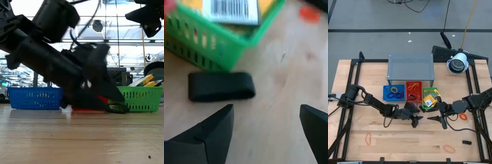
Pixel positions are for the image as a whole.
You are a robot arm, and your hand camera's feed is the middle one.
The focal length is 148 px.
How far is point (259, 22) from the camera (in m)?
0.118
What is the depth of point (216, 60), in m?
0.115
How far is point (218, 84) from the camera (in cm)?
11.6
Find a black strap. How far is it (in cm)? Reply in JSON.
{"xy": [222, 85], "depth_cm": 11.7}
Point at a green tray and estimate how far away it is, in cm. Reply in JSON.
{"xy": [221, 41], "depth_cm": 9.6}
